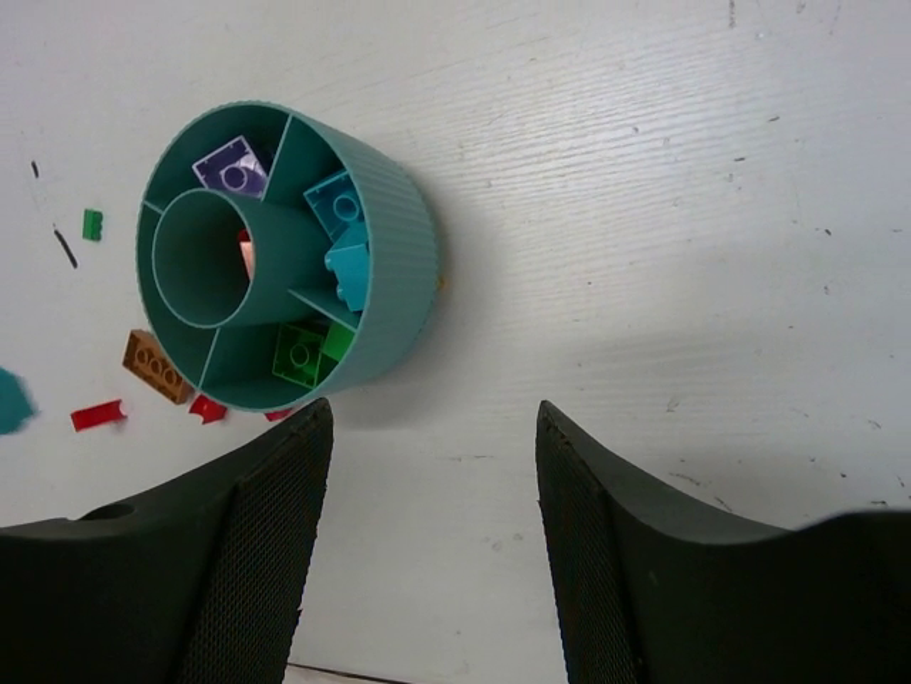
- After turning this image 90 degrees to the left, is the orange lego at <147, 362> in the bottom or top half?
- bottom
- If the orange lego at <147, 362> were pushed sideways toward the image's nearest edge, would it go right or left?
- left
